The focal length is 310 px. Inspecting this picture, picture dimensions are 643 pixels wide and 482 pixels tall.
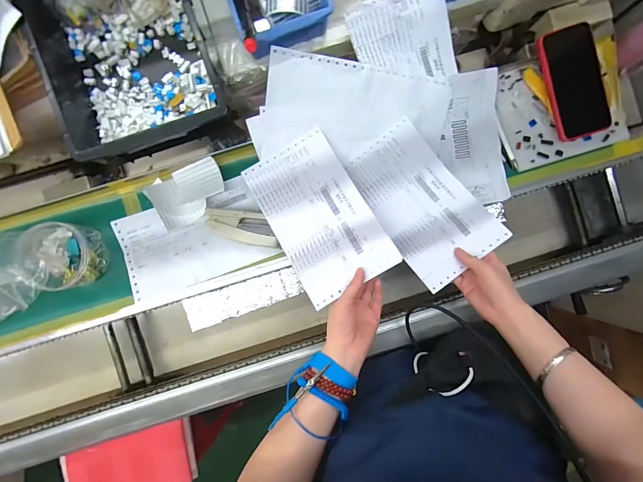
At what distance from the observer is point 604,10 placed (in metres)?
0.55

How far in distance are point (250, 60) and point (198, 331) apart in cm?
48.9

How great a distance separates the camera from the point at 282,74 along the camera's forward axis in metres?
0.43

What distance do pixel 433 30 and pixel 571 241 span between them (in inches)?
19.06

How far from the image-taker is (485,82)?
1.569ft

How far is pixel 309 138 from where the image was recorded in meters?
0.47

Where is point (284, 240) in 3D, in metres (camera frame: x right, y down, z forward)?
(-0.054, -0.001, 0.461)

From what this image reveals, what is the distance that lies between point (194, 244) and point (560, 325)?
4.528 feet

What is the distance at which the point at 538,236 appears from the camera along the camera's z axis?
0.63 meters

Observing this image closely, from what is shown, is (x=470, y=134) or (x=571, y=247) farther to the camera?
(x=571, y=247)

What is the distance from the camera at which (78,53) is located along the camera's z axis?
17.49 inches

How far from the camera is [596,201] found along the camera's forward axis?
0.62m

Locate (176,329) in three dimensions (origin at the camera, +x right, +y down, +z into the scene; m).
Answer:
(-0.285, 0.175, 0.607)

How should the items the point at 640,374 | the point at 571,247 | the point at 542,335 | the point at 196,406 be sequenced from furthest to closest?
the point at 640,374
the point at 571,247
the point at 196,406
the point at 542,335

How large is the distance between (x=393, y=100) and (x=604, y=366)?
1.25 metres

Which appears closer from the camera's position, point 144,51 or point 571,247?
point 144,51

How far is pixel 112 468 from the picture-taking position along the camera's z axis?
78.7 cm

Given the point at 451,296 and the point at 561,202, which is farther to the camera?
the point at 561,202

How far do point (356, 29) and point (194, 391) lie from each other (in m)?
0.60

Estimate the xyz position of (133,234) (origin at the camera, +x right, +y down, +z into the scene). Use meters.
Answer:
(-0.299, -0.010, 0.493)

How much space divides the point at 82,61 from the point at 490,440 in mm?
693

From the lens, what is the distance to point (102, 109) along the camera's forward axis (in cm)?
44.2

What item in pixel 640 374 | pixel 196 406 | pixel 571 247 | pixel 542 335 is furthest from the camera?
pixel 640 374
